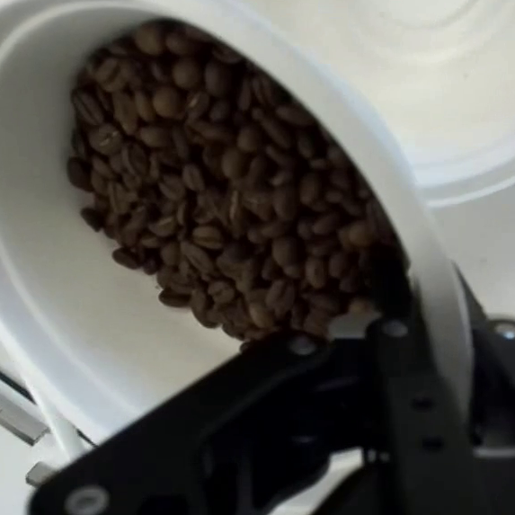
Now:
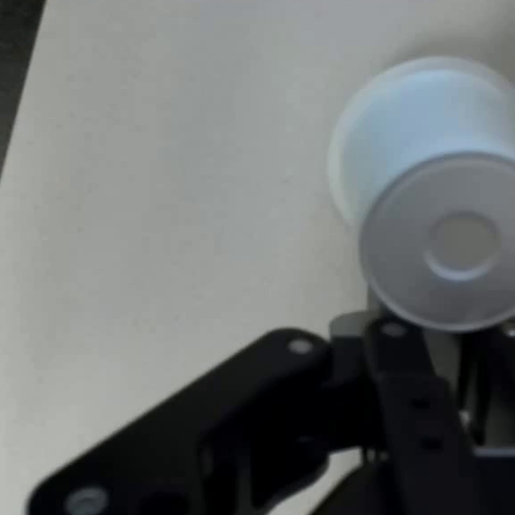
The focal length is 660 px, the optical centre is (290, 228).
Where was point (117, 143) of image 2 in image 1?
out of view
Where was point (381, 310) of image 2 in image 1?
on the gripper
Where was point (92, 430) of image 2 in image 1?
out of view
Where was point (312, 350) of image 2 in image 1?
on the gripper
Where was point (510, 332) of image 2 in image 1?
on the gripper
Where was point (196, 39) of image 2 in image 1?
out of view
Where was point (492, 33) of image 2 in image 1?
out of view
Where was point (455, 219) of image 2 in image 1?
out of view
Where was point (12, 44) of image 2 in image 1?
out of view
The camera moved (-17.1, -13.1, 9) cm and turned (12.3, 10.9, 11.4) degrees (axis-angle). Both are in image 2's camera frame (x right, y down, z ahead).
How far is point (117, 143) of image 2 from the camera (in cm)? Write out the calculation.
Match in image 1: out of view, so can't triangulate
Depth: about 17.0 cm
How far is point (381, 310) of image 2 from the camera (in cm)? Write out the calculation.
Match in image 1: it moves with the camera, so can't triangulate
Depth: about 14.3 cm
